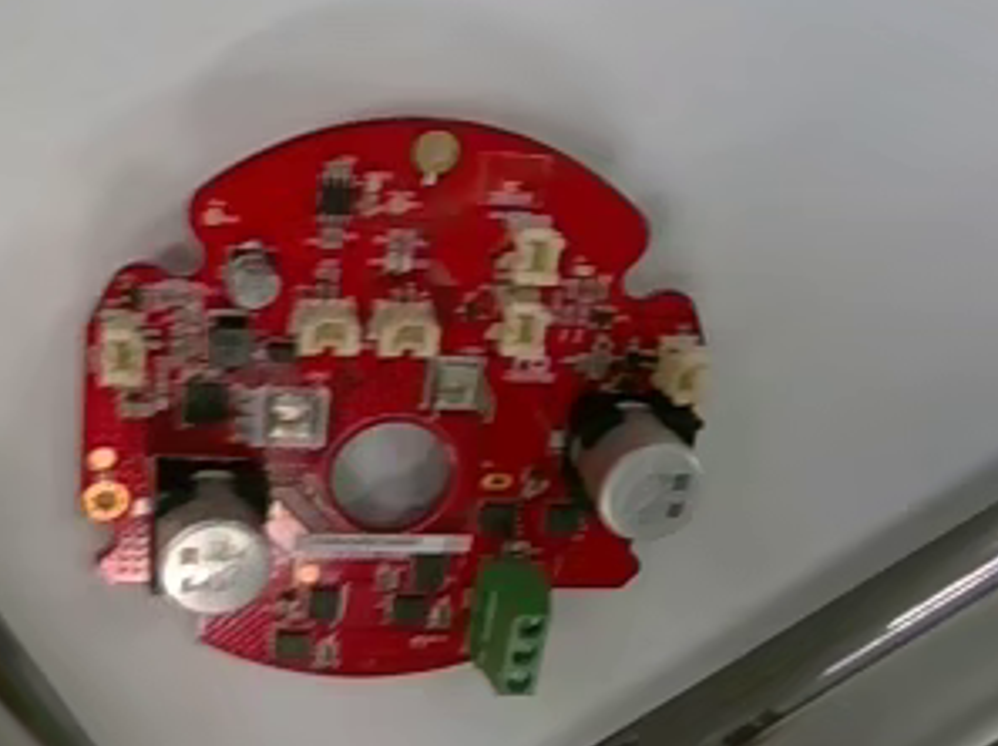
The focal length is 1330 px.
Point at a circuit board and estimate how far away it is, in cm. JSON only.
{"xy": [478, 294], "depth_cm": 18.6}
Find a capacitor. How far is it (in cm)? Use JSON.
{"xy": [640, 482], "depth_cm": 18.5}
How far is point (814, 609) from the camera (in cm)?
22.6
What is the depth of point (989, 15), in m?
0.20
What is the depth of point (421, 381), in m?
0.19
